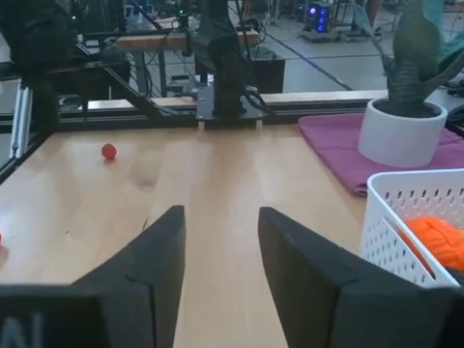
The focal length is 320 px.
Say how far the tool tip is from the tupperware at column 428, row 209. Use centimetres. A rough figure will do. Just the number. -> 27
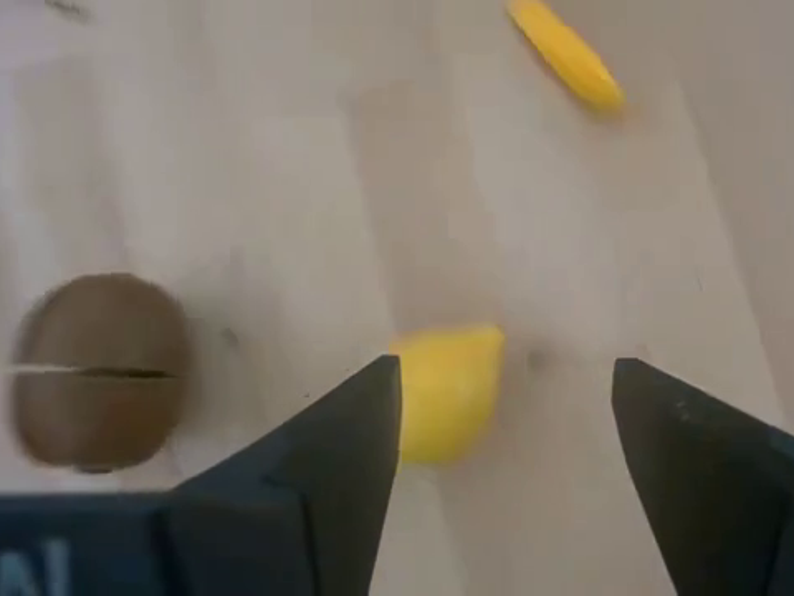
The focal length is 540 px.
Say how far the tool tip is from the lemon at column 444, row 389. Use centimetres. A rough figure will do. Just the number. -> 7
